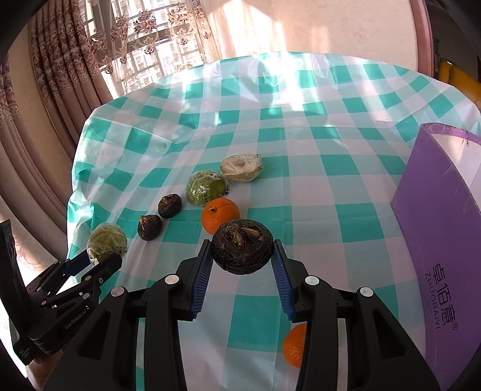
Q: Would the green checked cloth located at (333, 125) mostly fit inside a crop of the image's right half?
A: yes
Q: Dragging the green checked cloth located at (333, 125) to the left in the image: away from the centre or toward the centre?
A: toward the centre
